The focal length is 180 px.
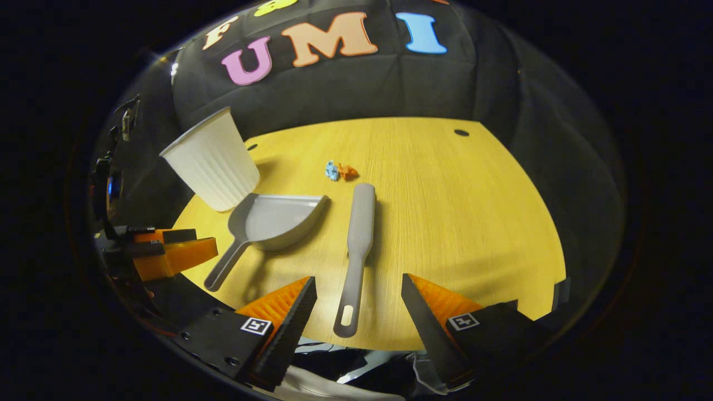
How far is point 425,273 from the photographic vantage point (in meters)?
0.208

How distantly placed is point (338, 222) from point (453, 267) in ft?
0.607

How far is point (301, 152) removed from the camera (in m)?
0.467

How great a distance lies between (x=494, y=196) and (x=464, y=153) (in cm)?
15.9

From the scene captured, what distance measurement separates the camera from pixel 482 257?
200 millimetres

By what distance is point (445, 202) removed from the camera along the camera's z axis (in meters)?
0.273

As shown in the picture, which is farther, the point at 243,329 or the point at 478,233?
the point at 478,233

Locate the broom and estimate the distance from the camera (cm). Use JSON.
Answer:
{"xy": [359, 234], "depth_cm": 19.6}

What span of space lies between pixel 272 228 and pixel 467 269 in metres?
0.306

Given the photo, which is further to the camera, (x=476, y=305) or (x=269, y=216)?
(x=269, y=216)

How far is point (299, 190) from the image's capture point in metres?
0.356

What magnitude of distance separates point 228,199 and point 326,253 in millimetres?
267

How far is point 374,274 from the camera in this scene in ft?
0.727

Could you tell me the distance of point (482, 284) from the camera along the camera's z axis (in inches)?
6.96

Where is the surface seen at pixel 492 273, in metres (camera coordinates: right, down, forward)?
(0.189, 0.084, 0.181)

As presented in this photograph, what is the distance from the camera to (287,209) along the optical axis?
31.6 cm

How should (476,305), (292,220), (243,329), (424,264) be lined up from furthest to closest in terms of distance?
(292,220) → (424,264) → (476,305) → (243,329)

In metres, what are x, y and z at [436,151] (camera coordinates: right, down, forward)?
(0.200, -0.179, 0.373)
